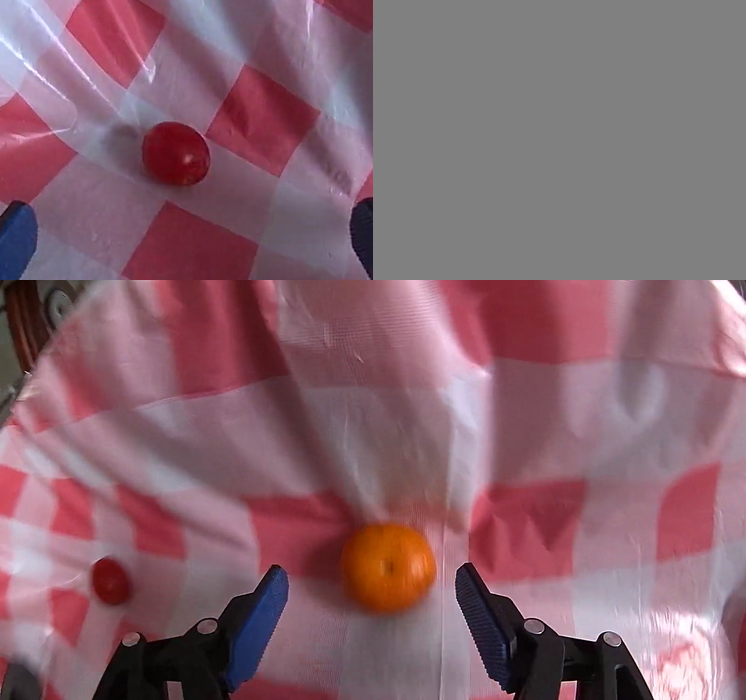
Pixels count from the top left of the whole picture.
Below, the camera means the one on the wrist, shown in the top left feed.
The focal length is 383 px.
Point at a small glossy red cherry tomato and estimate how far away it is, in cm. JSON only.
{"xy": [176, 153], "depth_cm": 20.0}
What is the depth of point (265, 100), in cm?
23.7
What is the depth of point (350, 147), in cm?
23.4
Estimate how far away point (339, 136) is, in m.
0.232
